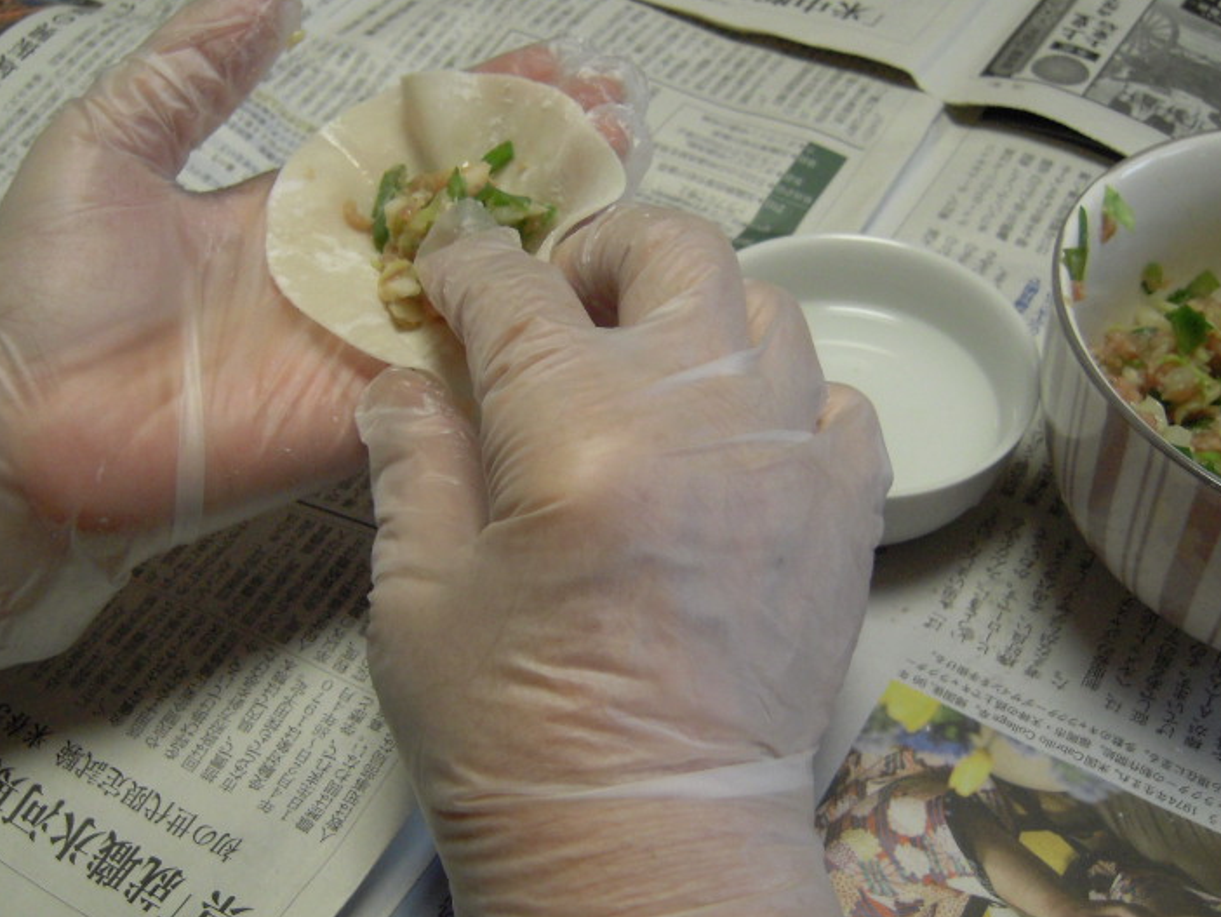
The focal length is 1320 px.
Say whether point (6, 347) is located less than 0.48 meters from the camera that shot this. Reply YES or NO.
YES
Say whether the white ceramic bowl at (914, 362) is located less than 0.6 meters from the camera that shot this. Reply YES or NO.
YES
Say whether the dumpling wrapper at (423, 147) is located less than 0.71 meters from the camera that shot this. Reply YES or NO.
YES
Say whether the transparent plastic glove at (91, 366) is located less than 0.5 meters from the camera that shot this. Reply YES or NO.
YES
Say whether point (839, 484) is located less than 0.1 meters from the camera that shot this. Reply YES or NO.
NO
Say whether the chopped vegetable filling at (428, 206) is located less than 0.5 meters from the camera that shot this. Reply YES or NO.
YES
